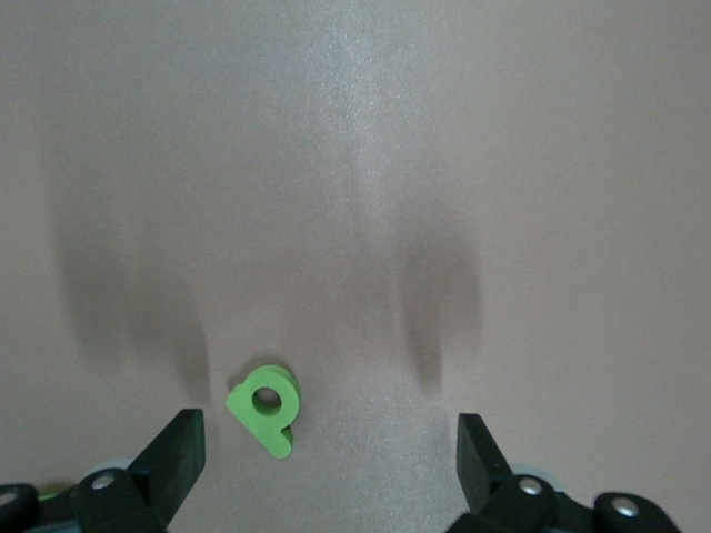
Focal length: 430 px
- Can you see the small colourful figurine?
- No
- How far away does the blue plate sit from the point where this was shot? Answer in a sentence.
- I'd need a view that shows the blue plate, and this one doesn't.
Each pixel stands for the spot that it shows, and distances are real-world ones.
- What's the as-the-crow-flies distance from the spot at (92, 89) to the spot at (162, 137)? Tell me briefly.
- About 1.2 in apart.
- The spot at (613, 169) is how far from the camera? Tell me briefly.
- Close to 6.6 in.
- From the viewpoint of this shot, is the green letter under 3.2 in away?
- No
